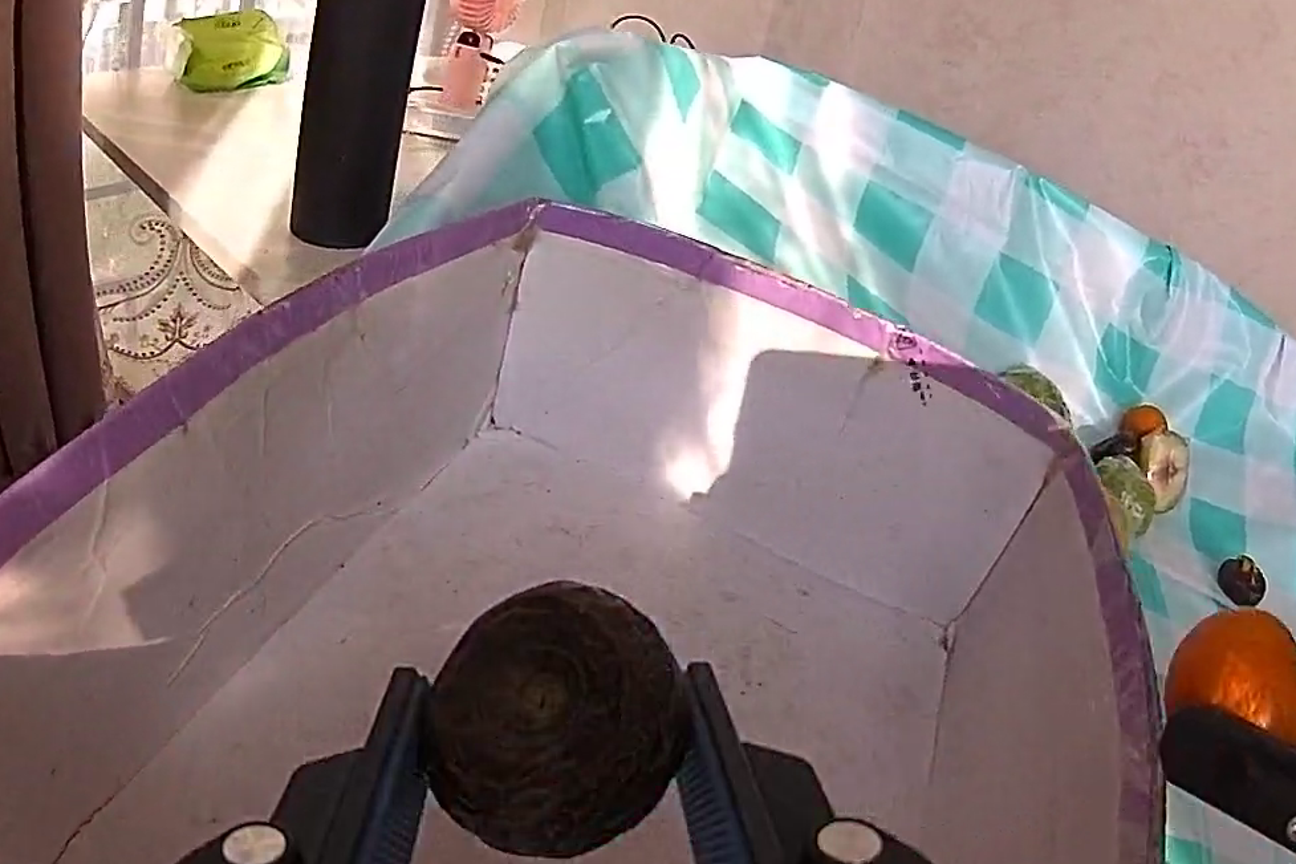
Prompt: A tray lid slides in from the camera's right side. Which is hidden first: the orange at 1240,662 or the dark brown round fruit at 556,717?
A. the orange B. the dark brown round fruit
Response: A

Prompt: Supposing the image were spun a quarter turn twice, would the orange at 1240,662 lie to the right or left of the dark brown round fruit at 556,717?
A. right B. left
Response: B

